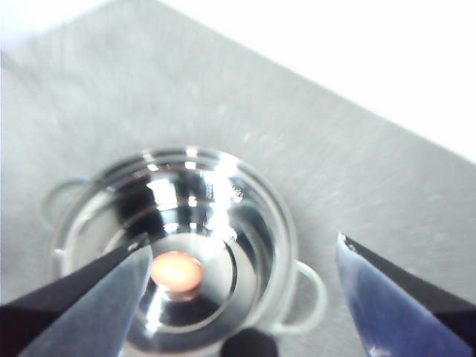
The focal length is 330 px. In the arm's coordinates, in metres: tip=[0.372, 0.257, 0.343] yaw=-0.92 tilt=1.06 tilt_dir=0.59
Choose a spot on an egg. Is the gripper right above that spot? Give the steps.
Egg: at (176, 271)
Spot straight below the gripper: (211, 352)
Offset right in the image: about -0.044 m
Offset up in the image: about 0.095 m
Image right, in the arm's axes = (cos(yaw), sin(yaw)) = (cos(-0.92), sin(-0.92)) = (0.606, -0.796)
Image up, in the arm's axes = (-sin(yaw), cos(yaw)) = (0.796, 0.606)
Move = offset right * image right + offset up * image up = -0.044 * (0.606, -0.796) + 0.095 * (0.796, 0.606) = (0.049, 0.093) m
Goal = tip + move = (0.372, 0.257) + (0.049, 0.093) = (0.421, 0.350) m
Distance to move = sqrt(0.049^2 + 0.093^2) = 0.105 m
Lined up (within 0.02 m)? 0.105 >= 0.02, so no
